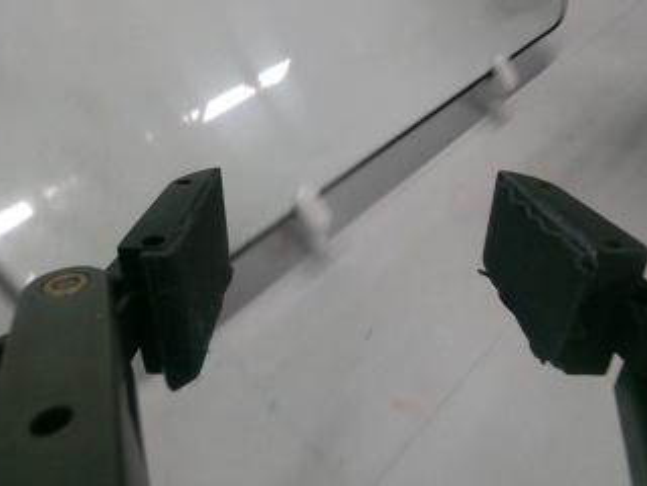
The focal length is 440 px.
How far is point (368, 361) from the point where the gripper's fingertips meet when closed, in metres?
0.109

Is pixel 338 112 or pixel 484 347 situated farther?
pixel 338 112

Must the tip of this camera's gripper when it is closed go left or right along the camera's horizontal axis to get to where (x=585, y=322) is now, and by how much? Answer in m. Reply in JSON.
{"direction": "right", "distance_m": 0.041}

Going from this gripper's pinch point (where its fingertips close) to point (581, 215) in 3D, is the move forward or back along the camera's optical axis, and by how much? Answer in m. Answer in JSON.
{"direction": "back", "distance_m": 0.022}

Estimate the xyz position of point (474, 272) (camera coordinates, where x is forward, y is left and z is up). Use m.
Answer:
(0.228, -0.079, -0.015)

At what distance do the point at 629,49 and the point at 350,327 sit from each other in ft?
1.160

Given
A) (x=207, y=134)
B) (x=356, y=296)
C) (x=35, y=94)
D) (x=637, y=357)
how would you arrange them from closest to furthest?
(x=637, y=357) → (x=35, y=94) → (x=207, y=134) → (x=356, y=296)

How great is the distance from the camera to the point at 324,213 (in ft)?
0.688

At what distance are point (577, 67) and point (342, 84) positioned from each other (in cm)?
23.1

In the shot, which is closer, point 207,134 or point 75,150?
point 75,150

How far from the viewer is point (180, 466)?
6.75 inches

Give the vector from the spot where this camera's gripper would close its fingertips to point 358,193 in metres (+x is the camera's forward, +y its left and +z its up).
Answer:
(0.151, -0.014, 0.025)

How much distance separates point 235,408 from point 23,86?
0.486 ft

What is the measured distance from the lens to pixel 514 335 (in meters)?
0.208

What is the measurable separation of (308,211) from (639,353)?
5.98 inches

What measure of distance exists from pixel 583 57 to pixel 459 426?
323mm

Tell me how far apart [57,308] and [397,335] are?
16.0 cm

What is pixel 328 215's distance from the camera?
8.27 inches

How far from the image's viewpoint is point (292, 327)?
0.208 m

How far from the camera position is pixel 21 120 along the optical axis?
160 millimetres

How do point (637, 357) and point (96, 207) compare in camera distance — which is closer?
point (637, 357)

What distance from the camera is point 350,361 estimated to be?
199mm

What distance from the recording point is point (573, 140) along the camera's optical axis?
29.1cm

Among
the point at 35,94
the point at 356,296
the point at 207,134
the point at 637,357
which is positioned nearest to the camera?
the point at 637,357

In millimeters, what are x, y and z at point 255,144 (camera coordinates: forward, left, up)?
(202, 31, 45)

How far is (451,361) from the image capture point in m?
0.200

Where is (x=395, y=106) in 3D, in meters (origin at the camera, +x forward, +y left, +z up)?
(0.242, -0.040, 0.076)
